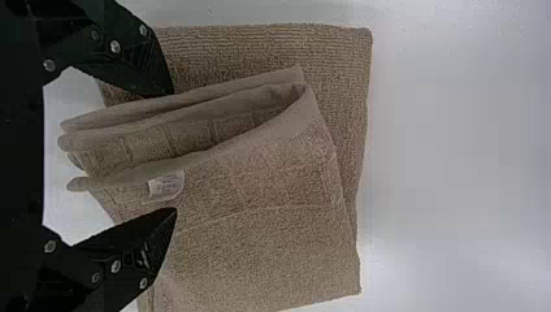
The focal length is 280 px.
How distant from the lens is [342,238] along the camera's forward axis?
0.751 ft

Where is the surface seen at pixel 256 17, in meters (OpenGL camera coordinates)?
(-0.016, 0.093, -0.191)

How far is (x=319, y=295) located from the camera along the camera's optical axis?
0.24 meters

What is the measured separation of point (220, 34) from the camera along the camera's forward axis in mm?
179

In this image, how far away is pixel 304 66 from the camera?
7.57 inches

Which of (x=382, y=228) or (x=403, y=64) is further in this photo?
(x=382, y=228)

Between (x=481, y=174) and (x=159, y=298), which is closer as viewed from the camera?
(x=159, y=298)

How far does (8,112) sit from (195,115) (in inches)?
3.86

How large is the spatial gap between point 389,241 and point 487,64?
0.18m

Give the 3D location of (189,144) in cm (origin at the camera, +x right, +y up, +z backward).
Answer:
(-6.1, 0.7, -18.9)

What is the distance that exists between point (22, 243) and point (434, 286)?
349mm

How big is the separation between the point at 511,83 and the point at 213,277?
30.1 cm

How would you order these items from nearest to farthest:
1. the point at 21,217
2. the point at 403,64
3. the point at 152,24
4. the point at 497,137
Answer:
1. the point at 21,217
2. the point at 152,24
3. the point at 403,64
4. the point at 497,137

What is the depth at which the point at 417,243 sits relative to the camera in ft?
0.92

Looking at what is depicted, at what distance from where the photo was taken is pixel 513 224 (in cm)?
29.4

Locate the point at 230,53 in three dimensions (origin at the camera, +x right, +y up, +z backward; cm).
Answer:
(-3.2, 6.6, -18.4)

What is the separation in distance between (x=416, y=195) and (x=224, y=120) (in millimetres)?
189

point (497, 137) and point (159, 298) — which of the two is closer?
point (159, 298)

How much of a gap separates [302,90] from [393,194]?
0.458ft

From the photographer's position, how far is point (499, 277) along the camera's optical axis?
0.32m

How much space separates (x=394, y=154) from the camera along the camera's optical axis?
243mm

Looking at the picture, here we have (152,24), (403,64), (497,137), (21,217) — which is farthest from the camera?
(497,137)

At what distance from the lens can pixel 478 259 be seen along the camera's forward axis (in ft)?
0.99
